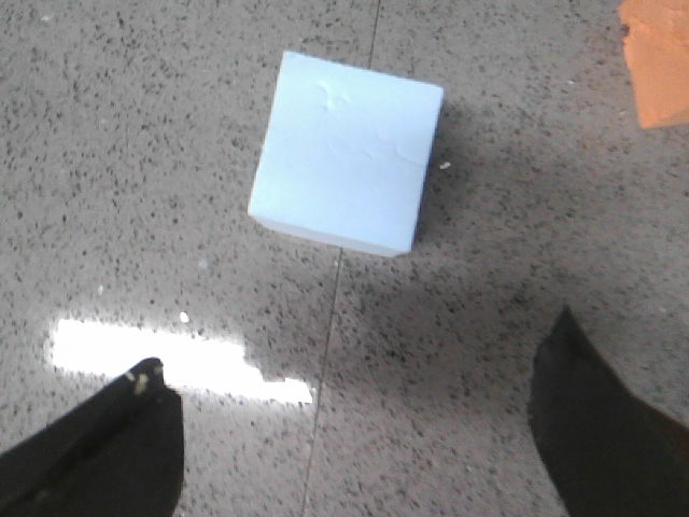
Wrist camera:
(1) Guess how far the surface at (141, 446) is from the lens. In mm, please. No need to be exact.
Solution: 98
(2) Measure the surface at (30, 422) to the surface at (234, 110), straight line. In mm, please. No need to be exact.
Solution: 166
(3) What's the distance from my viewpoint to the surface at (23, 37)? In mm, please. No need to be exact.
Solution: 249
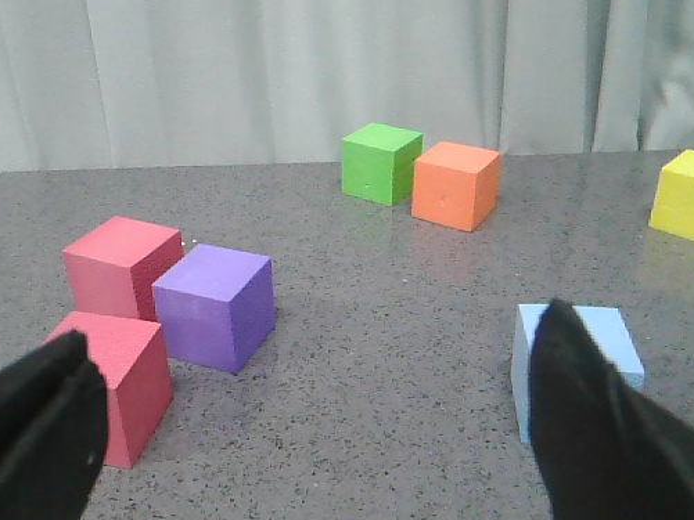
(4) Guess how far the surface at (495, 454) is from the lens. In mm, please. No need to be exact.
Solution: 404
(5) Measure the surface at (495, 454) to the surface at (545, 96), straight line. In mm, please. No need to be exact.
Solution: 475
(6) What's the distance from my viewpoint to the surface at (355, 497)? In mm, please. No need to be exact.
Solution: 378
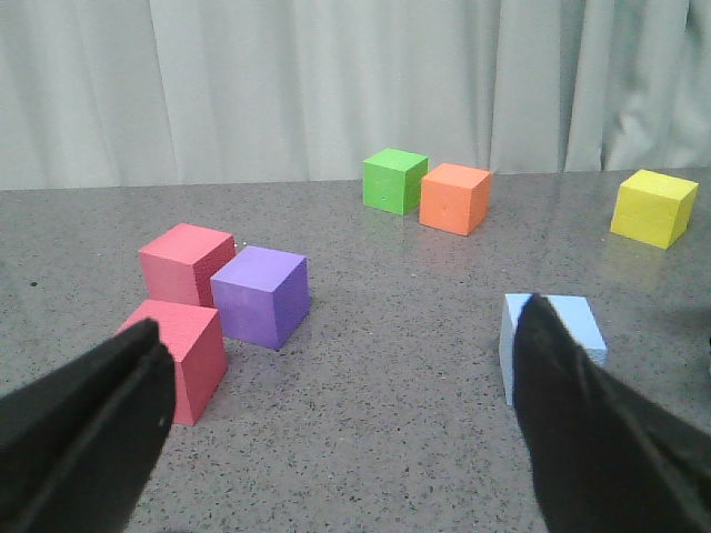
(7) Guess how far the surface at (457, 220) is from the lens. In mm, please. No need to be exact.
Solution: 627
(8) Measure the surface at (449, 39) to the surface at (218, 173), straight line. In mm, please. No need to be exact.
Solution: 363
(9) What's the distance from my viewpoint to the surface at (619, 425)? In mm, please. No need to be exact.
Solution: 74
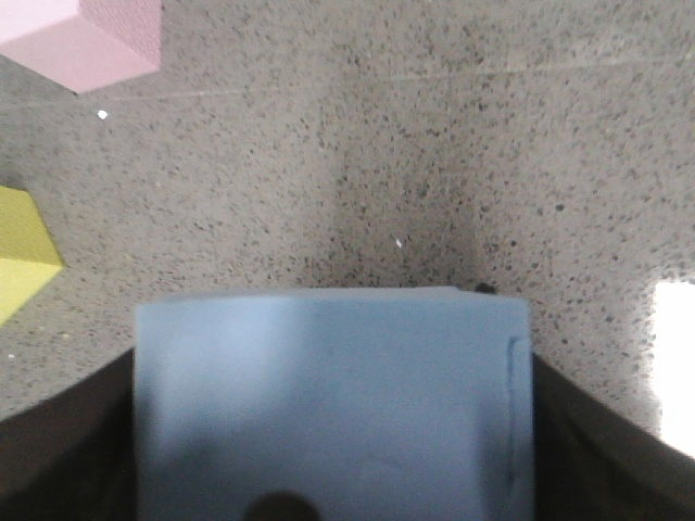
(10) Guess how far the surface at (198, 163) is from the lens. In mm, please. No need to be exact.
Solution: 288
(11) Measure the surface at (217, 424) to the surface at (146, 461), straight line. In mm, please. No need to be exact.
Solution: 12
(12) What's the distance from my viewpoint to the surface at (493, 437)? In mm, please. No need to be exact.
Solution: 80
